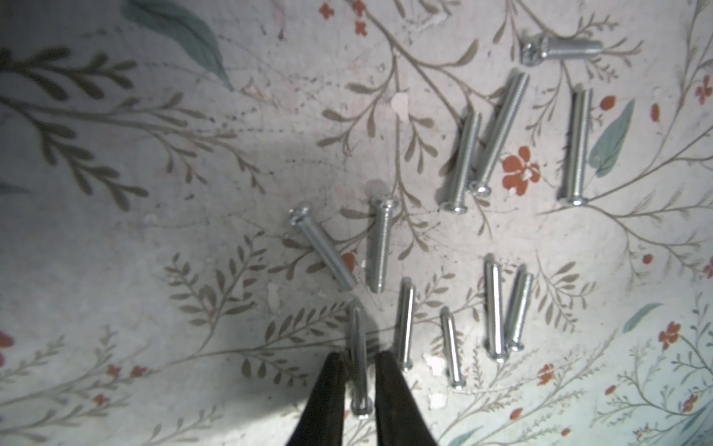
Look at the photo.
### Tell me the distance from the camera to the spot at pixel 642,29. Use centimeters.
9.5 centimeters.

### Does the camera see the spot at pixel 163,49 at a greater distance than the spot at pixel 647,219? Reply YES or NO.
NO.

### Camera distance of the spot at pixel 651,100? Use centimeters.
10.4 centimeters.

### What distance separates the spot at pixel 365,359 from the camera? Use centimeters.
9.2 centimeters.

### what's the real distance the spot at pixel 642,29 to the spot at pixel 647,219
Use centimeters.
7.7 centimeters.

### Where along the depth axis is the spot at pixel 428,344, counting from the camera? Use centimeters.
9.9 centimeters.

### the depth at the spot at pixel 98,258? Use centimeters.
6.6 centimeters.

